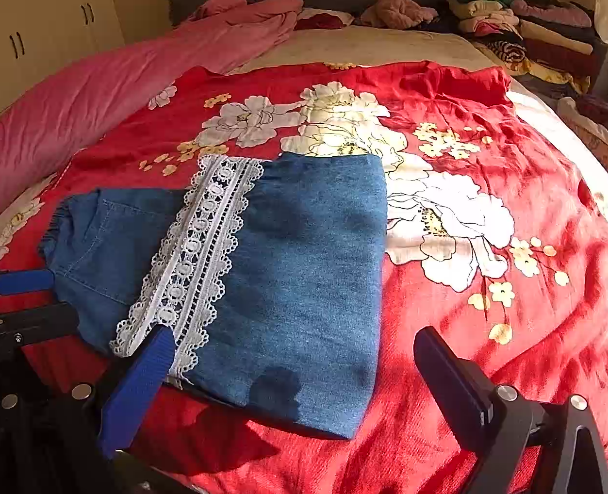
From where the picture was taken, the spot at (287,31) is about 114.4 cm away.
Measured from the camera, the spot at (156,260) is 22.4 cm away.
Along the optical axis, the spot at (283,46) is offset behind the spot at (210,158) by 74.2 cm.
